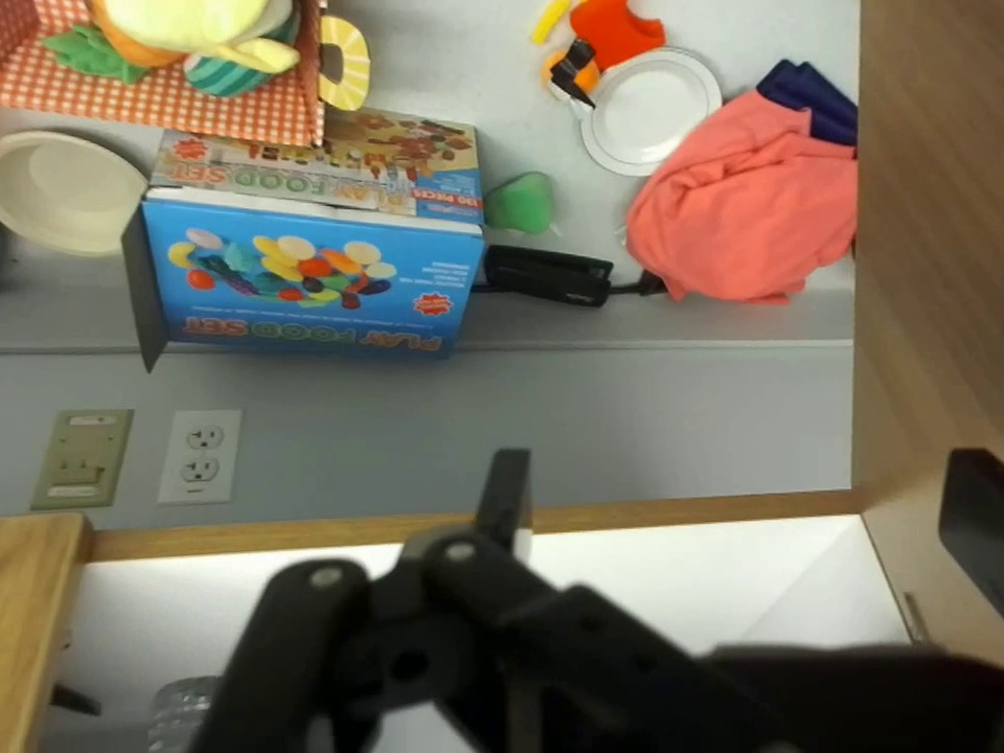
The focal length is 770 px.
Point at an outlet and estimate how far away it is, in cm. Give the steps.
Location: (200, 451)
Edge pixels: (167, 452), (234, 461)
Span in the image = sqrt((234 - 167)^2 + (461 - 452)^2) = 68 px
Real span ≈ 6.8 cm
Depth = focal length * real span / span in the image = 770 * 6.8 / 68 = 77.0 cm
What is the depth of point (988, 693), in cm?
8.9
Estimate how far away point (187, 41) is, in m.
0.551
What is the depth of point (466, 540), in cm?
11.7
